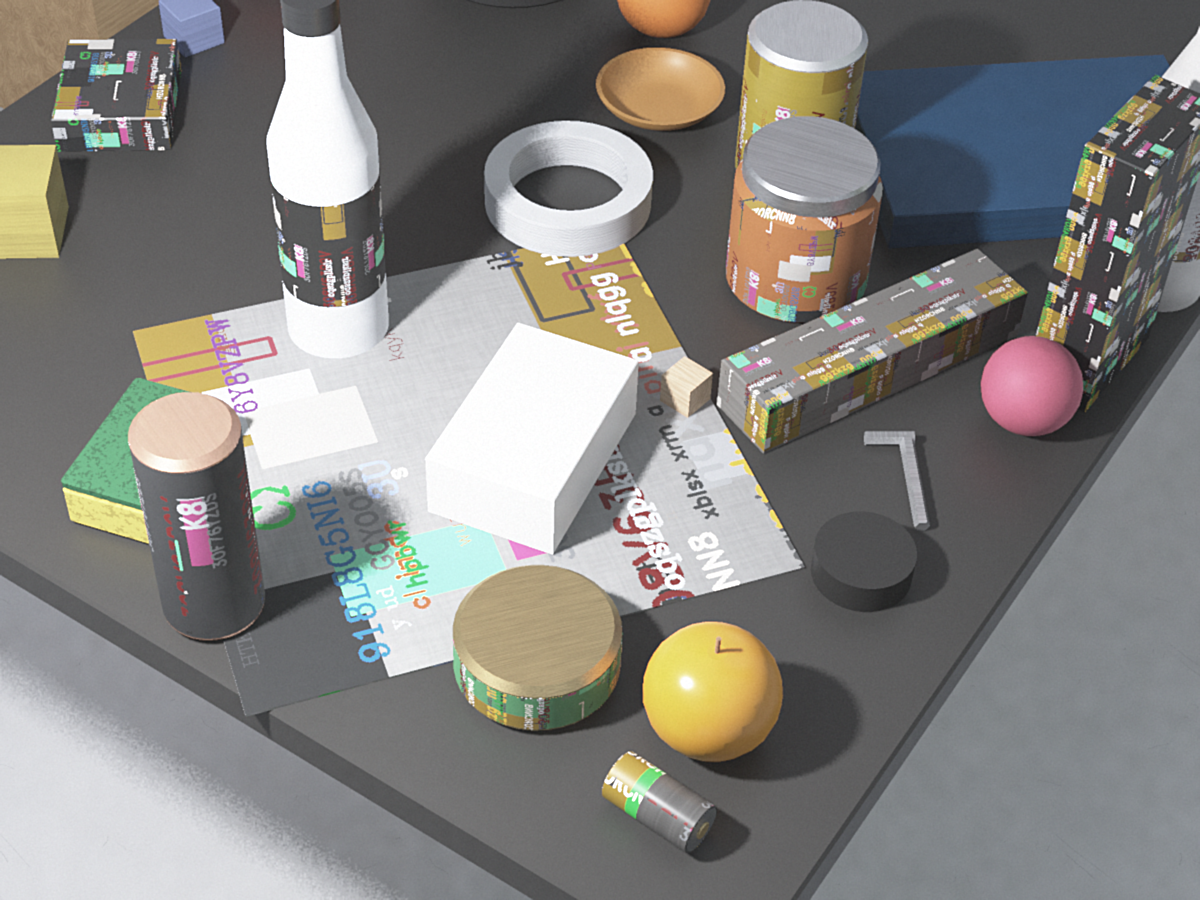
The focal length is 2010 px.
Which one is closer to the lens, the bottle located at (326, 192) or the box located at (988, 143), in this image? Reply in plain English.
The bottle, I think.
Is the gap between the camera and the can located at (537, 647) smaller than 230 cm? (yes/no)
Yes
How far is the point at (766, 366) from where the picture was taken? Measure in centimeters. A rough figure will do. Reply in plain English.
That's 113 cm.
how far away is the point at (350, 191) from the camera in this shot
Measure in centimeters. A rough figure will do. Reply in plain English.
110 cm or so.
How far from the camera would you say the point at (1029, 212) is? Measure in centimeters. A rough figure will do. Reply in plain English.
The point at (1029, 212) sits about 126 cm away.
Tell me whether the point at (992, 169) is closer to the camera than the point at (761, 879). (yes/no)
No
